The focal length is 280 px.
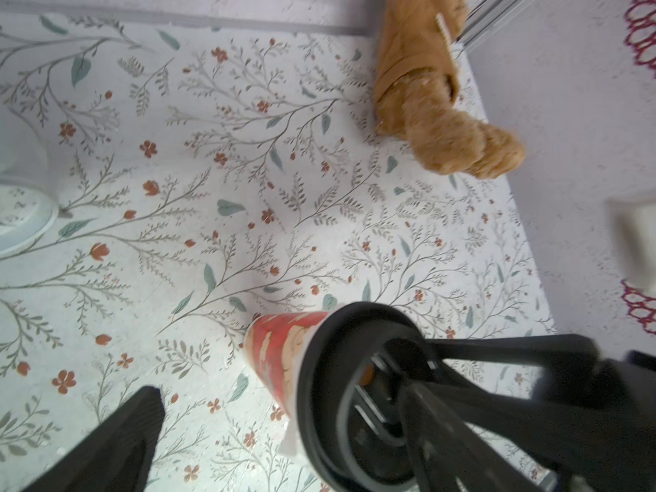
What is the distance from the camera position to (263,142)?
0.314 m

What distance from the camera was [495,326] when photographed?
0.465 m

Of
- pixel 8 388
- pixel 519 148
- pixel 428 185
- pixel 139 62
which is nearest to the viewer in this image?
pixel 8 388

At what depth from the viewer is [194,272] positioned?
258 millimetres

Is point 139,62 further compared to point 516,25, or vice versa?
point 516,25

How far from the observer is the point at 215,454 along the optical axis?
0.248 m

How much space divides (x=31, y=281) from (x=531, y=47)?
788 mm

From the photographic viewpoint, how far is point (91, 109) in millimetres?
232

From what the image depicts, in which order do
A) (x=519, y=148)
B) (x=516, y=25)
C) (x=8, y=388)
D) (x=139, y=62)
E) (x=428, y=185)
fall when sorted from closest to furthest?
(x=8, y=388) → (x=139, y=62) → (x=519, y=148) → (x=428, y=185) → (x=516, y=25)

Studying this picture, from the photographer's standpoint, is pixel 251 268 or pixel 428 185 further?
pixel 428 185

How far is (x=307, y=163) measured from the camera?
0.339m

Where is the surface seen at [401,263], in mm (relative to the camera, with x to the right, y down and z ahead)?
(95, 23, 389)

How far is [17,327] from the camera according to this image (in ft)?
0.615

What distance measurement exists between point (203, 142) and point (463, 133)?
28.1 cm

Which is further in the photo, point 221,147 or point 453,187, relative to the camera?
point 453,187

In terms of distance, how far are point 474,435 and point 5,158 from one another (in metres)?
0.238

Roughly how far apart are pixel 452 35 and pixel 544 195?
35.0 cm

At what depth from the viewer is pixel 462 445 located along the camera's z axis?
0.074 metres

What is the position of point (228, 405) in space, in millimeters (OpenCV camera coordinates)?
(-99, 146, 258)

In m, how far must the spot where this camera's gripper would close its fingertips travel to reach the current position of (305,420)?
0.036

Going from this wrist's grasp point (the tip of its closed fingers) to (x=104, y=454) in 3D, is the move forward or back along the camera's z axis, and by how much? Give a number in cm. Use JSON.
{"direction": "back", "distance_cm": 3.7}

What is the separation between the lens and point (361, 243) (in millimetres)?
361

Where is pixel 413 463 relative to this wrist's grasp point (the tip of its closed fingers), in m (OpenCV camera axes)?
(0.042, 0.018, 0.003)

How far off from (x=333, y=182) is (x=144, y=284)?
0.239m

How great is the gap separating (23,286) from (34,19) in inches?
9.18

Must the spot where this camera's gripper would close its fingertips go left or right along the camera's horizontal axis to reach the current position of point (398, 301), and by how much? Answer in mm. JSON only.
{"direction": "right", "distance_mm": 102}

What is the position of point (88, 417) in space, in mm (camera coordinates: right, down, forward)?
(-199, 134, 203)
